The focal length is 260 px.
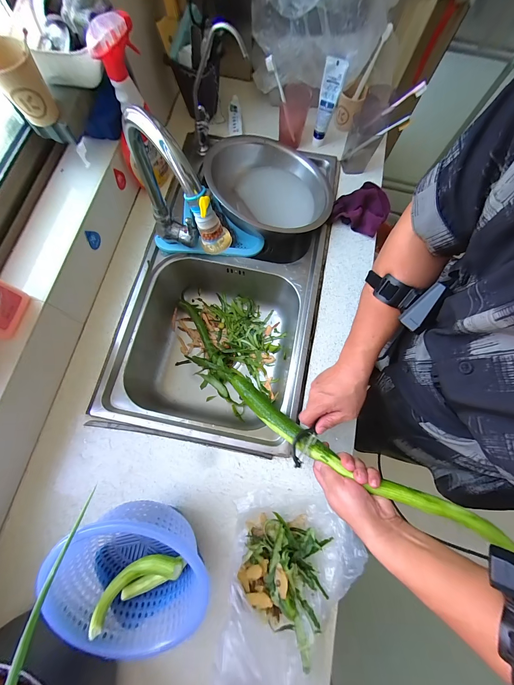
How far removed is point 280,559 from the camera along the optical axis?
426 millimetres

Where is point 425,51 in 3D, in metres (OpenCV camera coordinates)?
(0.521, -0.904, 0.801)

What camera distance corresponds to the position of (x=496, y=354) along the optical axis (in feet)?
0.850

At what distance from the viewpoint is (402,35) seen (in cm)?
69.6

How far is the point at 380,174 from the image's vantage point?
68.4cm

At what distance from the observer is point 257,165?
69.3cm

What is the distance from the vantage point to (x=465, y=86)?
0.997m

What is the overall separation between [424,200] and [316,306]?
11.24 inches

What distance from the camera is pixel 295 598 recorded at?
0.412 meters

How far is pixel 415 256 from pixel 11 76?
637 mm

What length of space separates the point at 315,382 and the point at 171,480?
1.056 ft

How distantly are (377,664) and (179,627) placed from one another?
1.610ft

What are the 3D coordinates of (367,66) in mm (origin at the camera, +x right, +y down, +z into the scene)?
(266, -661, 619)

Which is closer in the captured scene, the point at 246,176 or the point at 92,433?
the point at 92,433

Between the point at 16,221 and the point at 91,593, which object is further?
the point at 16,221

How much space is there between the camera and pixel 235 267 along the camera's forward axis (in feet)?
2.058

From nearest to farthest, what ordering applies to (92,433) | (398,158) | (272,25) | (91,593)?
(91,593) < (92,433) < (272,25) < (398,158)

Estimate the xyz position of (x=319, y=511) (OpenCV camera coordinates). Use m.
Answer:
(0.111, 0.299, 0.457)

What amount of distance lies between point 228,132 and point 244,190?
0.170 m

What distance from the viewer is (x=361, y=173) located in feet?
2.244

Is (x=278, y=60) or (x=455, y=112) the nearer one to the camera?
(x=278, y=60)

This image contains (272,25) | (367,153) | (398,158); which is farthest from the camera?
(398,158)

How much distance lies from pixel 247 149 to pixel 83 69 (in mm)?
355
